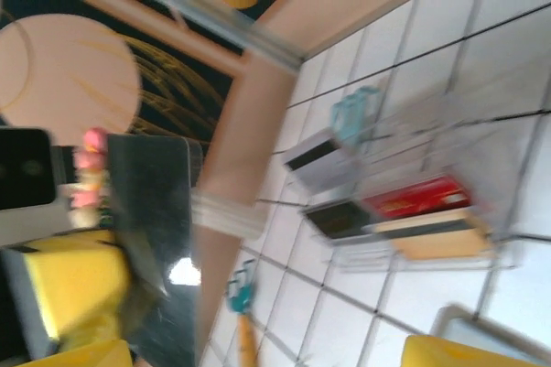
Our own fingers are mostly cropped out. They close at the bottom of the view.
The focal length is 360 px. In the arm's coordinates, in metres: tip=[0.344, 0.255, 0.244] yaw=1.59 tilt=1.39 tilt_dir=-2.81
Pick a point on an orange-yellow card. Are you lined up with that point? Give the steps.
Orange-yellow card: at (437, 242)
Going straight down, the gripper lands: right of the picture
Offset right in the picture ≈ -0.045 m
Offset up in the picture ≈ 0.154 m
Picture right, in the arm's axes = (cos(yaw), sin(yaw)) = (cos(1.59), sin(1.59)) = (-0.019, 1.000)
Picture up, in the arm's axes = (-sin(yaw), cos(yaw)) = (-1.000, -0.019)
Move = offset right × picture right + offset up × picture up = -0.045 × (-0.019, 1.000) + 0.154 × (-1.000, -0.019) = (-0.153, -0.048) m
Target = tip + move = (0.344, 0.255) + (-0.153, -0.048) = (0.191, 0.207) m
Length of the move = √((-0.153)² + (-0.048)²) = 0.160 m
Lined up (within 0.02 m)? 0.160 ≥ 0.02, so no
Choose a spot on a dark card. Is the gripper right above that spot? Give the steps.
Dark card: at (336, 218)
Going straight down, the gripper lands: right of the picture
Offset right in the picture ≈ -0.116 m
Offset up in the picture ≈ 0.223 m
Picture right, in the arm's axes = (cos(yaw), sin(yaw)) = (cos(1.59), sin(1.59)) = (-0.019, 1.000)
Picture up, in the arm's axes = (-sin(yaw), cos(yaw)) = (-1.000, -0.019)
Move = offset right × picture right + offset up × picture up = -0.116 × (-0.019, 1.000) + 0.223 × (-1.000, -0.019) = (-0.221, -0.120) m
Target = tip + move = (0.344, 0.255) + (-0.221, -0.120) = (0.123, 0.135) m
Length of the move = √((-0.221)² + (-0.120)²) = 0.251 m
Lined up (within 0.02 m)? 0.251 ≥ 0.02, so no
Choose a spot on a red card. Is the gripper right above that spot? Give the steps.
Red card: at (415, 196)
Going straight down, the gripper lands: right of the picture
Offset right in the picture ≈ -0.026 m
Offset up in the picture ≈ 0.171 m
Picture right, in the arm's axes = (cos(yaw), sin(yaw)) = (cos(1.59), sin(1.59)) = (-0.019, 1.000)
Picture up, in the arm's axes = (-sin(yaw), cos(yaw)) = (-1.000, -0.019)
Move = offset right × picture right + offset up × picture up = -0.026 × (-0.019, 1.000) + 0.171 × (-1.000, -0.019) = (-0.171, -0.029) m
Target = tip + move = (0.344, 0.255) + (-0.171, -0.029) = (0.173, 0.226) m
Length of the move = √((-0.171)² + (-0.029)²) = 0.173 m
Lined up (within 0.02 m)? 0.173 ≥ 0.02, so no
